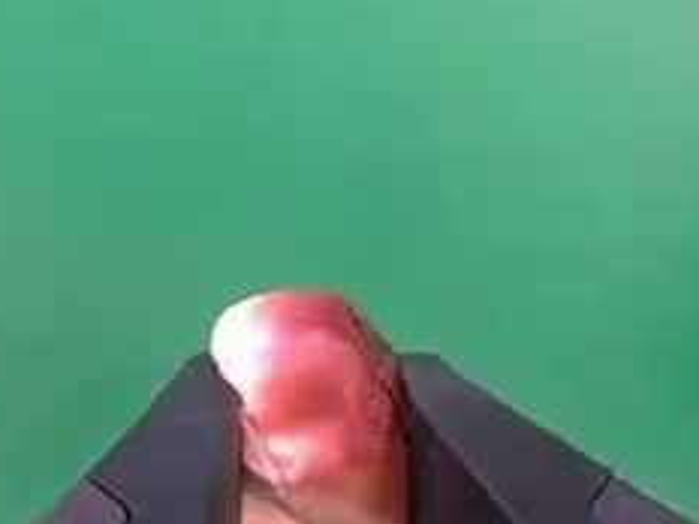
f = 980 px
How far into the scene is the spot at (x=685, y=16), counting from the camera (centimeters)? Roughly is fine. 30 cm
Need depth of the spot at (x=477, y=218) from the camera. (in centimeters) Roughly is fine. 27 cm
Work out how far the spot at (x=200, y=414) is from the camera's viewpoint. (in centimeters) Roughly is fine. 9 cm
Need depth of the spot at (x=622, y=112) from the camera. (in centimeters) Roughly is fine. 29 cm
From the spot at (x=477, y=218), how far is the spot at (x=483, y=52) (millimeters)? 48 mm
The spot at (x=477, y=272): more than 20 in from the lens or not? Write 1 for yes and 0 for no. 0
